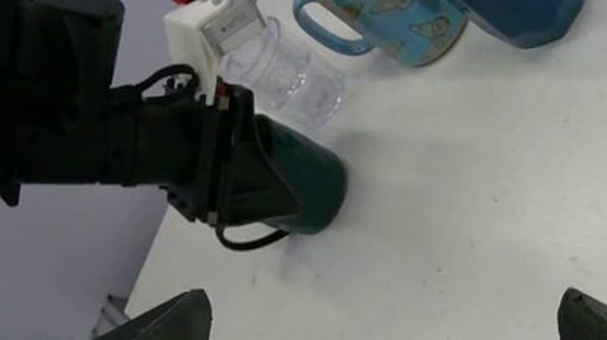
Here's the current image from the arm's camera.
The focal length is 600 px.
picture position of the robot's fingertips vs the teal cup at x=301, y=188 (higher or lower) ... Lower.
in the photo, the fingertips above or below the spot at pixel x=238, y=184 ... Below.
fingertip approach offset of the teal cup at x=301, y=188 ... 25.1 cm.
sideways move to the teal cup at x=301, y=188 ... 6.8 cm to the left.
